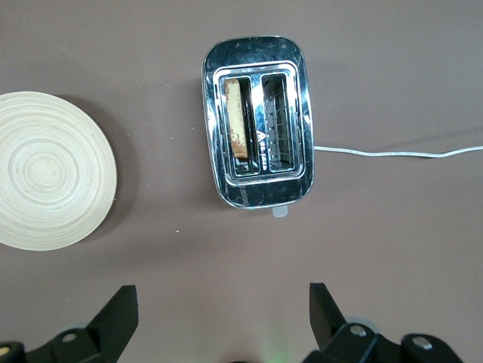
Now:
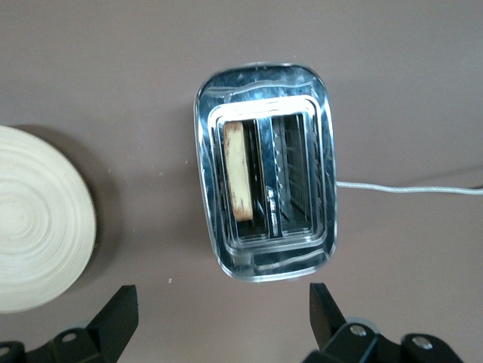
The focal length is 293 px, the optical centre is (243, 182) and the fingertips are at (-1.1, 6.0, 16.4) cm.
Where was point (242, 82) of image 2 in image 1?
[239, 49]
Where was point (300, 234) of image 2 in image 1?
[285, 171]
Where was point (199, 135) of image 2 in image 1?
[205, 90]
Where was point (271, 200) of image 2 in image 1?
[261, 143]
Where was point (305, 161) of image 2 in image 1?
[288, 114]
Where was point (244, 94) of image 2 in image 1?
[240, 58]
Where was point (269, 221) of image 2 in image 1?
[260, 161]
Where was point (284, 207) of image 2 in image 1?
[274, 159]
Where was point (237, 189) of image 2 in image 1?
[234, 127]
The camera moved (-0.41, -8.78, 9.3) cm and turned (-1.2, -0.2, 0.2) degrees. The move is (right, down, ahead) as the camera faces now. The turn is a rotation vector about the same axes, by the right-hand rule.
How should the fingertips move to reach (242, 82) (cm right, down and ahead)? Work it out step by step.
In image 1: (239, 49)
Lens distortion: small
Corrected for the turn = (239, 49) rotated by (1.2, 0.2, -0.2) degrees = (240, 42)
Shift in y = 42 - 82 = -40 px
Pixels from centre = 42 - 182 = -140 px
Depth = (focal length * move down - pixels from centre * move ahead) / shift = (293 * (-8.78) - (-140) * 9.3) / (-40) = (-2572.54 - (-1302)) / (-40) = -1270.54 / (-40) = 31.8 cm
Right of the camera = (x - centre x) * depth / focal length = (242 - 243) * 31.8 / 293 = -0.1 cm
Down from the camera = (y - centre y) * depth / focal length = (82 - 182) * 31.8 / 293 = -10.9 cm
Offset = (right, down, depth) - fingertips = (-0.1, -10.9, 31.8) - (-1.1, 6.0, 16.4) = (1.0, -16.9, 15.4) cm
If I closed now, would that point be between the fingertips? no
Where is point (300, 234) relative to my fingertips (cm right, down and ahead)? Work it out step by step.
In image 1: (285, 171)
Lens distortion: small
Corrected for the turn = (285, 171) rotated by (1.2, 0.2, -0.2) degrees = (286, 165)
Shift in y = 165 - 234 = -69 px
Pixels from centre = 165 - 182 = -17 px
Depth = (focal length * move down - pixels from centre * move ahead) / shift = (293 * (-8.78) - (-17) * 9.3) / (-69) = (-2572.54 - (-158.1)) / (-69) = -2414.44 / (-69) = 35.0 cm
Right of the camera = (x - centre x) * depth / focal length = (300 - 243) * 35.0 / 293 = 6.8 cm
Down from the camera = (y - centre y) * depth / focal length = (234 - 182) * 35.0 / 293 = 6.2 cm
Offset = (right, down, depth) - fingertips = (6.8, 6.2, 35.0) - (-1.1, 6.0, 16.4) = (7.9, 0.2, 18.6) cm
If I closed now, would that point be between the fingertips? no
